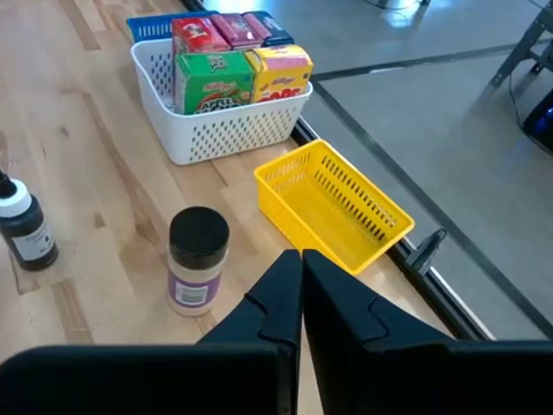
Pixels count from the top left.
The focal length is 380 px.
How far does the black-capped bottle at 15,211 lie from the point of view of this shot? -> Roughly 11.0 inches
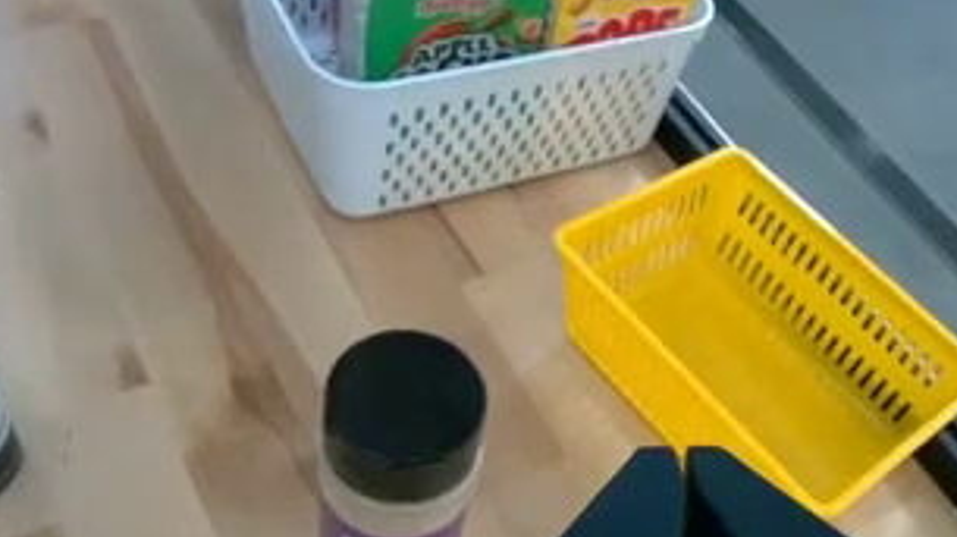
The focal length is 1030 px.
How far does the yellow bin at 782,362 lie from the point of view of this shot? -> Roughly 17.9 inches
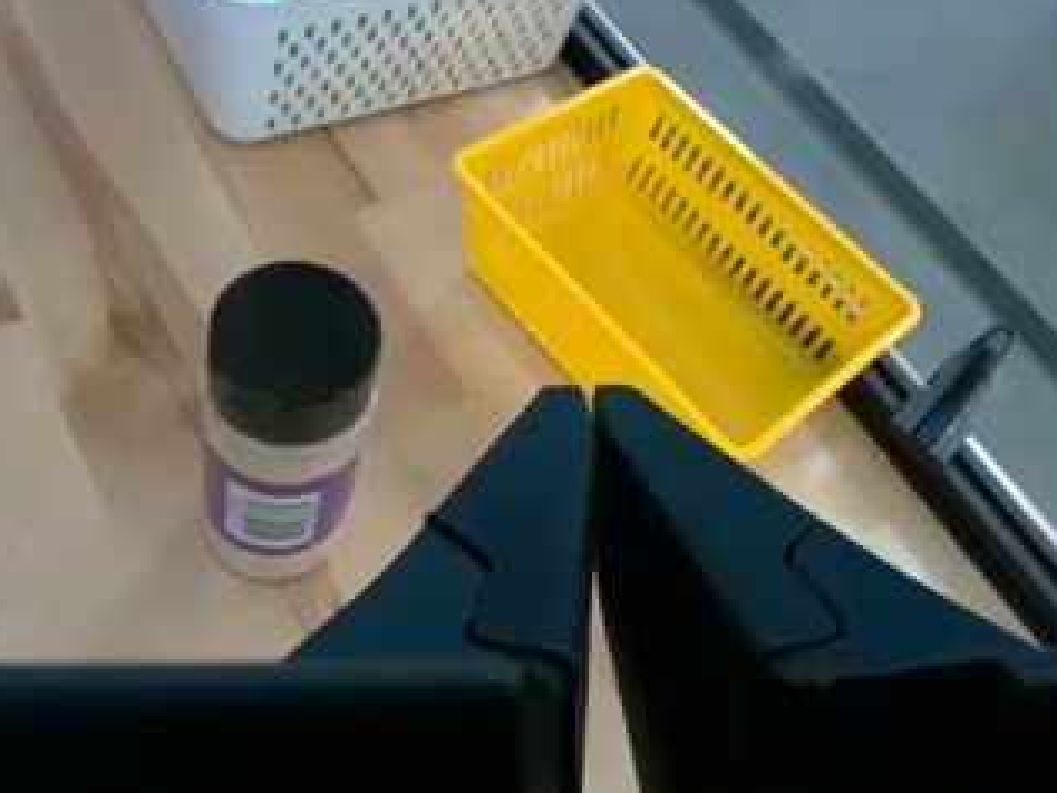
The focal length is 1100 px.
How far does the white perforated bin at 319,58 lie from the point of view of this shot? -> Roughly 16.7 inches
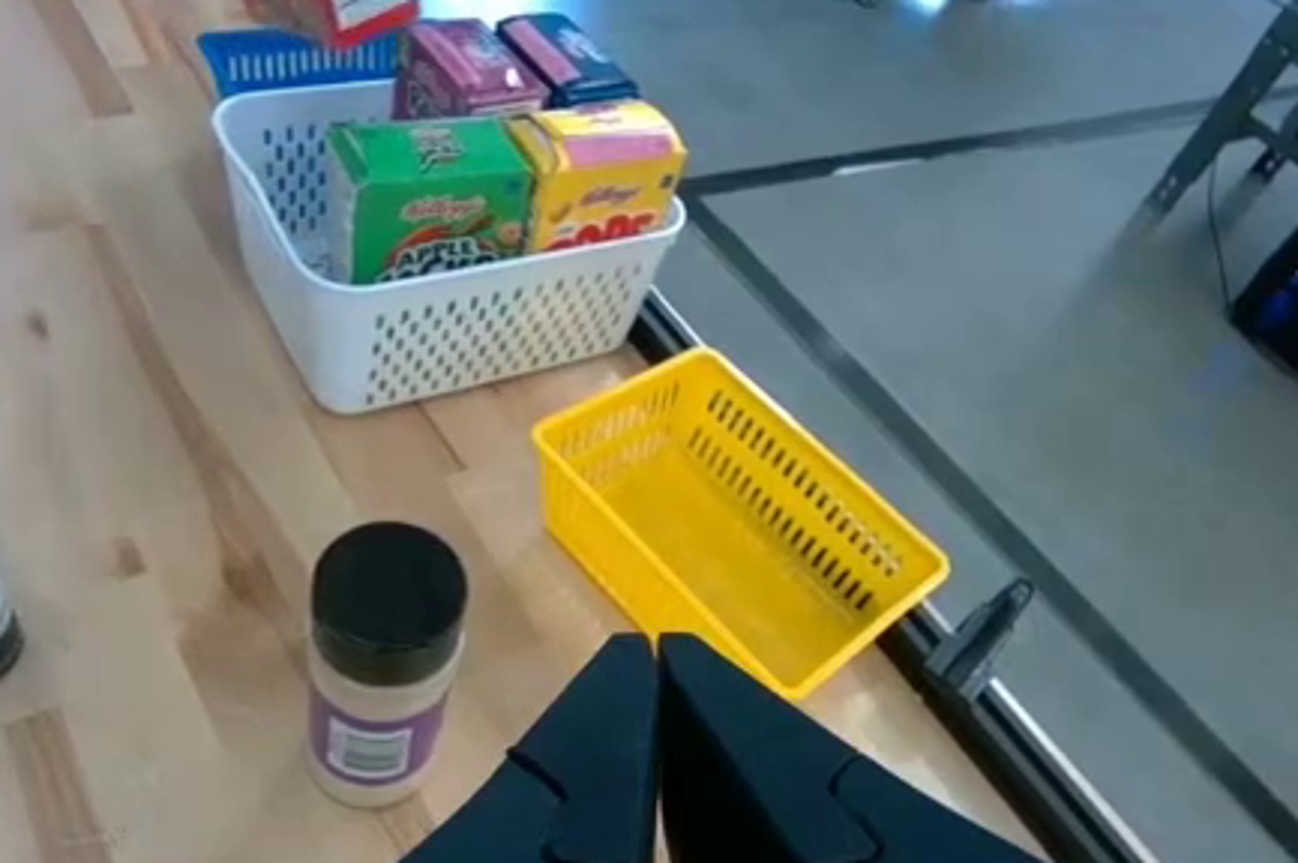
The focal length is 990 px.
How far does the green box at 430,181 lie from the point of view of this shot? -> Roughly 14.9 inches
